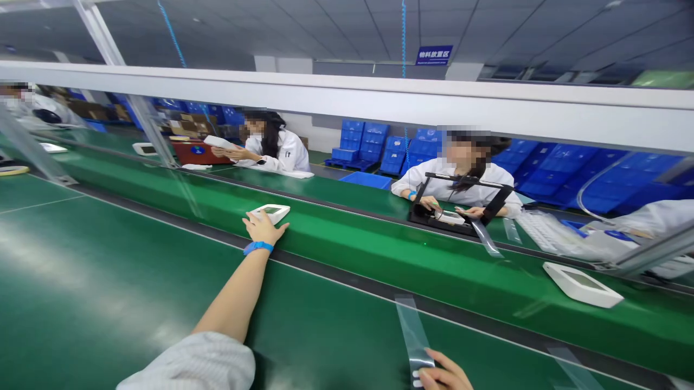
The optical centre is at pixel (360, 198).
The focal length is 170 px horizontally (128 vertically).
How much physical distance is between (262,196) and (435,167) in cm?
109.0

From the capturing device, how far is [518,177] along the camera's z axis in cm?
346.6

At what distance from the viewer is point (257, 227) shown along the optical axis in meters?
0.499

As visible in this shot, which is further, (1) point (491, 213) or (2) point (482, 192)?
(2) point (482, 192)

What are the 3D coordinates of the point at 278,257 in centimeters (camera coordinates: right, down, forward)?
(-22.4, 21.6, 46.2)

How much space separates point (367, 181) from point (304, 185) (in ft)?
2.656

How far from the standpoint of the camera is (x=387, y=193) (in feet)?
3.392

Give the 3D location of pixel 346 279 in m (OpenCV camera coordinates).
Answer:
(-0.031, 0.264, 0.410)

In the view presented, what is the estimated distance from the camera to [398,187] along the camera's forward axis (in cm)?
93.4

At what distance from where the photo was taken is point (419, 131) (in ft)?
9.798

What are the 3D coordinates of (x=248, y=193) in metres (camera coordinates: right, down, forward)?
(-0.735, -0.037, 1.114)

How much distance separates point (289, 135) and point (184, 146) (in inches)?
23.67

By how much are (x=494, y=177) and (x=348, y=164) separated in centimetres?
328.9

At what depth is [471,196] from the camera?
0.882 m

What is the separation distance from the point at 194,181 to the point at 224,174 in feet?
0.622

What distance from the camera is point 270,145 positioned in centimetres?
102.6

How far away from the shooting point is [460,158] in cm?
89.1

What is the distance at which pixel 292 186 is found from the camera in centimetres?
118.6

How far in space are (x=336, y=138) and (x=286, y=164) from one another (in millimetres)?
3675

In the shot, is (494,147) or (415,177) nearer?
(494,147)
